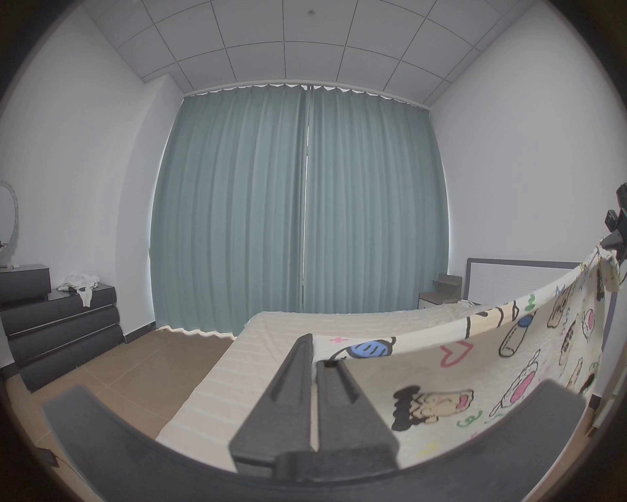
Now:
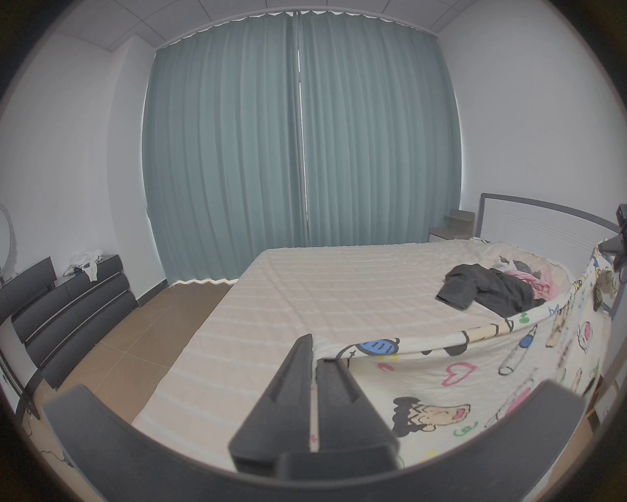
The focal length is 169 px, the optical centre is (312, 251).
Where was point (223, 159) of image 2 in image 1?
[231, 219]
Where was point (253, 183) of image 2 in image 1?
[256, 246]
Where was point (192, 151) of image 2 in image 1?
[203, 205]
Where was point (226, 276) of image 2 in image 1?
[218, 329]
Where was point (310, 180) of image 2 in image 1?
[309, 249]
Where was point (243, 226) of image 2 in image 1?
[241, 285]
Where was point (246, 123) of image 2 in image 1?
[256, 189]
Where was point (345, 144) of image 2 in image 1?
[343, 218]
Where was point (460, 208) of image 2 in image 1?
[448, 273]
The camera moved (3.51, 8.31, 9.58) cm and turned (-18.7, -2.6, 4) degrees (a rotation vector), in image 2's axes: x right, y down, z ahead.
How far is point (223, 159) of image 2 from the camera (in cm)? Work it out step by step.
In image 1: (231, 219)
Lens distortion: too large to triangulate
Estimated depth ≈ 123.4 cm
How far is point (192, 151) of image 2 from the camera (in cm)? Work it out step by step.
In image 1: (203, 205)
Lens distortion: too large to triangulate
Estimated depth ≈ 118.1 cm
